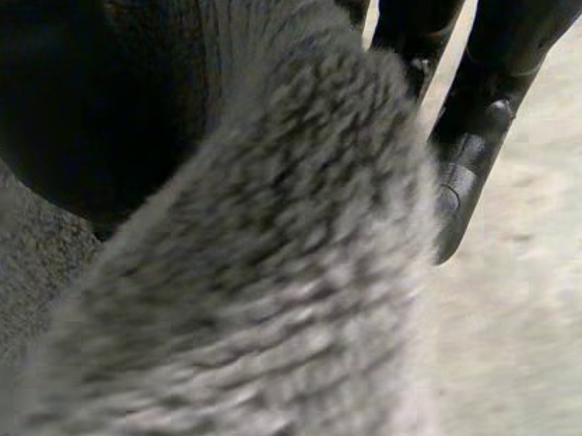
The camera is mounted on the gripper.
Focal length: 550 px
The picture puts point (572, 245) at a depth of 0.574 m.
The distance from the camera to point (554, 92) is 0.629 m.
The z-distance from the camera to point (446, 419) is 0.529 m.
